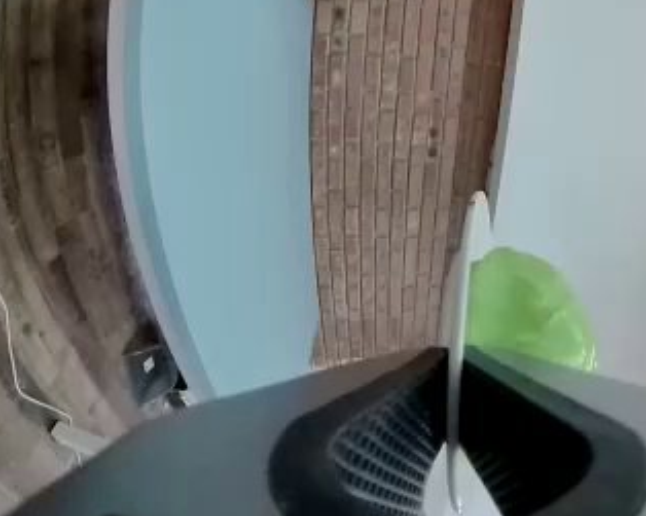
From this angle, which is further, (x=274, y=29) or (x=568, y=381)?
(x=274, y=29)

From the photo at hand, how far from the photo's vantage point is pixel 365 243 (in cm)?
120.0

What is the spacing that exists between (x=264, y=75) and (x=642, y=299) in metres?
1.858

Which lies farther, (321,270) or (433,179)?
(321,270)

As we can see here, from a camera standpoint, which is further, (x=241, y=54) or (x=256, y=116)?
(x=256, y=116)

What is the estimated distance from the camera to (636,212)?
81.1cm

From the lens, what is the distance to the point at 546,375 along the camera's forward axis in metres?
0.070

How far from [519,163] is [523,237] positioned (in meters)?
0.291

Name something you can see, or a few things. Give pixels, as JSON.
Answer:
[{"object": "plate", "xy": [465, 286]}, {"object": "cabbage", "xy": [527, 309]}]

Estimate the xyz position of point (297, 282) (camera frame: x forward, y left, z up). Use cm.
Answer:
(99.9, 7.8, -7.5)

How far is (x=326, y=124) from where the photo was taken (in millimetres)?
1003

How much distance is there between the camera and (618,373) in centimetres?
130.4

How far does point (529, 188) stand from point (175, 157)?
39.31 inches

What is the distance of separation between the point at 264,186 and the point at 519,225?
84.9 centimetres

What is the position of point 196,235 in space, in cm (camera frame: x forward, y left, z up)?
(42.6, 16.5, 2.6)

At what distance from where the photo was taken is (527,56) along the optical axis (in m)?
0.654

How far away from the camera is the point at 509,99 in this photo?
2.461 ft

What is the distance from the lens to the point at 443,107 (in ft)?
2.965
